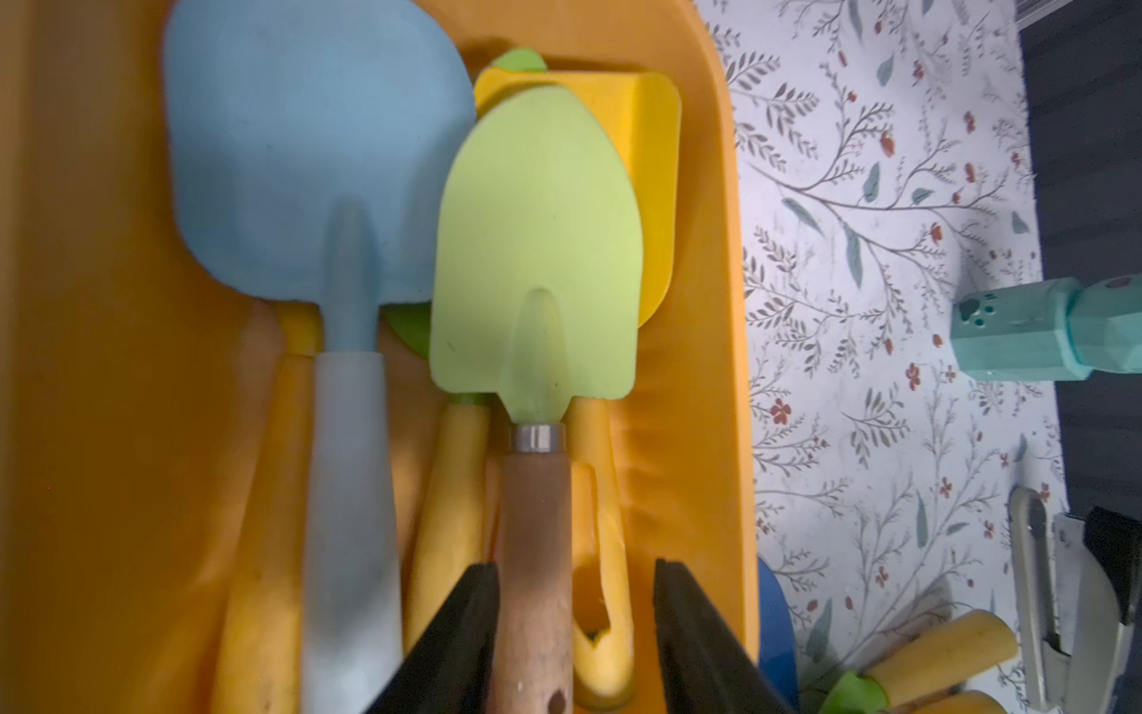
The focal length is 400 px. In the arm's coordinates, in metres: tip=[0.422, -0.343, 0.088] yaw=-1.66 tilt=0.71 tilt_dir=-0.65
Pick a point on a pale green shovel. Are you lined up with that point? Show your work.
Pale green shovel: at (537, 247)
Spot straight below the gripper: (537, 552)
Gap right in the picture ≈ 0.001 m
Gap up in the picture ≈ 0.087 m
Picture right, in the arm's axes = (cos(yaw), sin(yaw)) = (cos(-1.66), sin(-1.66)) = (-0.089, -0.996)
Picture up, in the arm's axes = (-sin(yaw), cos(yaw)) = (0.996, -0.089)
Move = gap right · picture right + gap up · picture up = 0.001 · (-0.089, -0.996) + 0.087 · (0.996, -0.089) = (0.087, -0.009) m
Goal = tip + move = (0.422, -0.343) + (0.087, -0.009) = (0.509, -0.352) m
Length of the move = √(0.087² + (-0.009)²) = 0.087 m
Lined up (within 0.02 m)? 0.087 ≥ 0.02, so no
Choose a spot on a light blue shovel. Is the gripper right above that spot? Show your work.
Light blue shovel: at (309, 154)
Spot straight below the gripper: (537, 552)
Gap right in the picture ≈ -0.065 m
Gap up in the picture ≈ 0.106 m
Picture right, in the arm's axes = (cos(yaw), sin(yaw)) = (cos(-1.66), sin(-1.66)) = (-0.089, -0.996)
Picture up, in the arm's axes = (-sin(yaw), cos(yaw)) = (0.996, -0.089)
Move = gap right · picture right + gap up · picture up = -0.065 · (-0.089, -0.996) + 0.106 · (0.996, -0.089) = (0.111, 0.055) m
Goal = tip + move = (0.422, -0.343) + (0.111, 0.055) = (0.533, -0.288) m
Length of the move = √(0.111² + 0.055²) = 0.124 m
Lined up (within 0.02 m)? 0.124 ≥ 0.02, so no
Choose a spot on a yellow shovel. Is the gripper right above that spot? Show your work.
Yellow shovel: at (655, 154)
Spot straight below the gripper: (537, 552)
Gap right in the picture ≈ 0.039 m
Gap up in the picture ≈ 0.119 m
Picture right, in the arm's axes = (cos(yaw), sin(yaw)) = (cos(-1.66), sin(-1.66)) = (-0.089, -0.996)
Picture up, in the arm's axes = (-sin(yaw), cos(yaw)) = (0.996, -0.089)
Move = gap right · picture right + gap up · picture up = 0.039 · (-0.089, -0.996) + 0.119 · (0.996, -0.089) = (0.115, -0.049) m
Goal = tip + move = (0.422, -0.343) + (0.115, -0.049) = (0.537, -0.392) m
Length of the move = √(0.115² + (-0.049)²) = 0.125 m
Lined up (within 0.02 m)? 0.125 ≥ 0.02, so no
